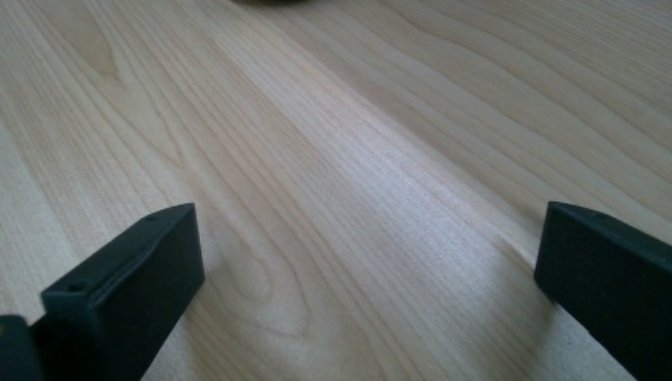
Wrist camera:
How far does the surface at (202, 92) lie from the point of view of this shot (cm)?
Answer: 12.0
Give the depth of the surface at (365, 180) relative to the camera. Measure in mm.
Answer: 105
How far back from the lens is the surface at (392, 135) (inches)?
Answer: 4.4
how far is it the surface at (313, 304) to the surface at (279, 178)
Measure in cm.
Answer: 3.8
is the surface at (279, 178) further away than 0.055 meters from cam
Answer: yes
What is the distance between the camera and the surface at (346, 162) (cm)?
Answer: 10.7
